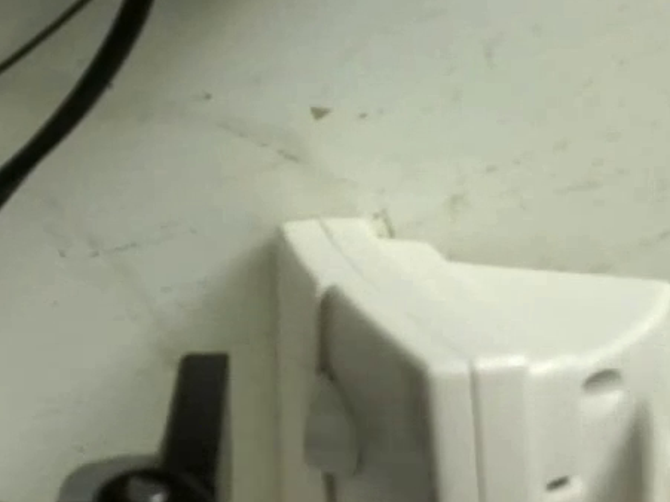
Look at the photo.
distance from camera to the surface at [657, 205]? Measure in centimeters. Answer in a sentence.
From the viewpoint of this photo, the surface at [657, 205] is 20.4 cm away.
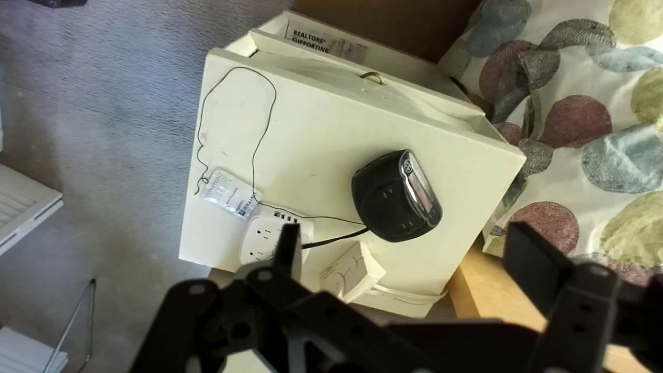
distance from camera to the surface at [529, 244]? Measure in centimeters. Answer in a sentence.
From the viewpoint of this photo, the surface at [529, 244] is 13.9 cm away.
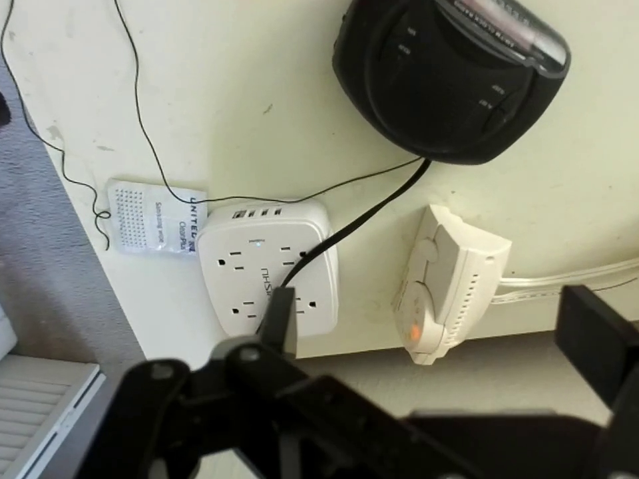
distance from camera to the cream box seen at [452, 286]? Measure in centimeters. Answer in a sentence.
From the viewpoint of this photo, the cream box seen at [452, 286] is 32.6 cm away.
